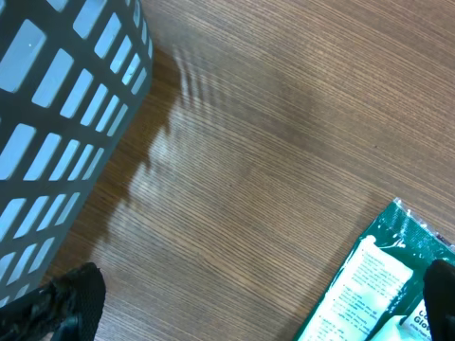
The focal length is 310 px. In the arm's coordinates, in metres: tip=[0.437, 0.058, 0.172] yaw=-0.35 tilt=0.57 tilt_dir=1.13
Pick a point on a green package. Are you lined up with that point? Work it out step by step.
Green package: pixel (370, 303)
Where the gripper would land: (250, 231)
Offset right in the picture ≈ 0.106 m
Offset up in the picture ≈ -0.062 m
Picture right, in the arm's axes = (cos(yaw), sin(yaw)) = (cos(-0.35), sin(-0.35)) = (0.939, -0.343)
Picture up, in the arm's axes = (-sin(yaw), cos(yaw)) = (0.343, 0.939)
Move = offset right × picture right + offset up × picture up = 0.106 × (0.939, -0.343) + (-0.062) × (0.343, 0.939) = (0.078, -0.095) m
New position = tip + move = (0.437, 0.058) + (0.078, -0.095) = (0.515, -0.037) m
Length of the move = √(0.078² + (-0.095)²) = 0.123 m
Lined up (within 0.02 m)? 0.123 ≥ 0.02, so no
